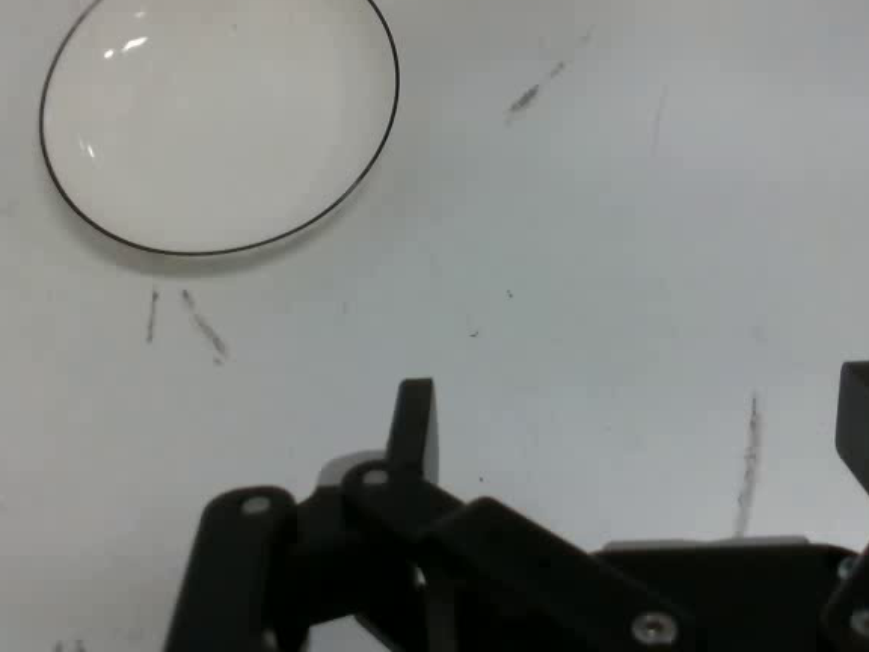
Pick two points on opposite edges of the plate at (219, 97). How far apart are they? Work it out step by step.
True span ≈ 18.1 cm
Opposite edges: (41, 134), (396, 63)
Span in the image = √((396 − 41)² + (134 − 63)²) = 362 px
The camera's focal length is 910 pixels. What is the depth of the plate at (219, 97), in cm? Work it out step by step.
Distance from the camera = focal length × true span / span in the image = 910 × 18.1 / 362 = 45.5 cm
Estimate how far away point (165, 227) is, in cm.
45.0
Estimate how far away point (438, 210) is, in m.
0.45
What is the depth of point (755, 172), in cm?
45.5
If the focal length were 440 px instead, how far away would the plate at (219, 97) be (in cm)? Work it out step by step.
Distance from the camera = focal length × true span / span in the image = 440 × 18.1 / 362 = 22.0 cm
